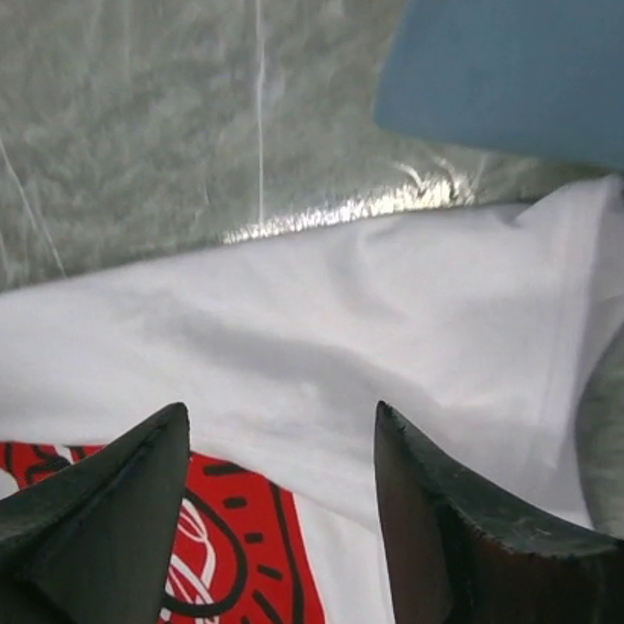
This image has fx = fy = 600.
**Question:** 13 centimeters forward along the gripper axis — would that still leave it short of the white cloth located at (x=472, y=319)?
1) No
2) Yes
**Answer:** 1) No

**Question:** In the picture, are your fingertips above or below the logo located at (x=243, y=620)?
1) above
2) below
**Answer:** 1) above

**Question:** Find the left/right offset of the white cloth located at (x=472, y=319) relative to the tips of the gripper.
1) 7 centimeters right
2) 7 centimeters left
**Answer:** 1) 7 centimeters right

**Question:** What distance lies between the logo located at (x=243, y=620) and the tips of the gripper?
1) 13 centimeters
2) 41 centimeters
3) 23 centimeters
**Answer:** 3) 23 centimeters

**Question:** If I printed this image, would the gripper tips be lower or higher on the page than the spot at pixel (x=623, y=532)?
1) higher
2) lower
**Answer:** 1) higher

